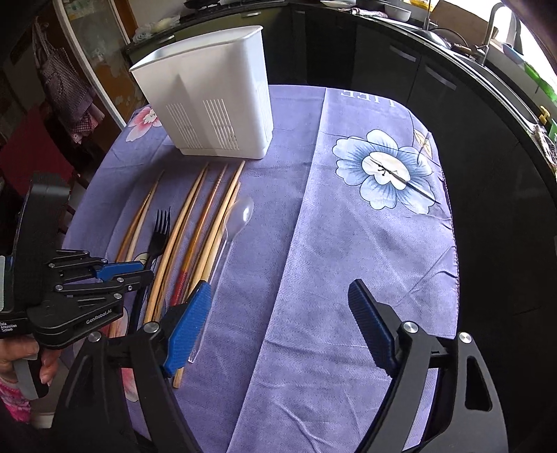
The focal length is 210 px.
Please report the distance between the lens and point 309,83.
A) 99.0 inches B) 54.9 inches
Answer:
B)
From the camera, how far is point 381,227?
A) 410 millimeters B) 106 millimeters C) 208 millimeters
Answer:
C)
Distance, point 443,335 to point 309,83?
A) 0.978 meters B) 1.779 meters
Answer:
B)
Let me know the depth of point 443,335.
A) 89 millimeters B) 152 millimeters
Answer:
B)
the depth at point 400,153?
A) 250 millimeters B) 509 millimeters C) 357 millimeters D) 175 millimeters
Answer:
A)
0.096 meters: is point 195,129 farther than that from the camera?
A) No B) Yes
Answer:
B)
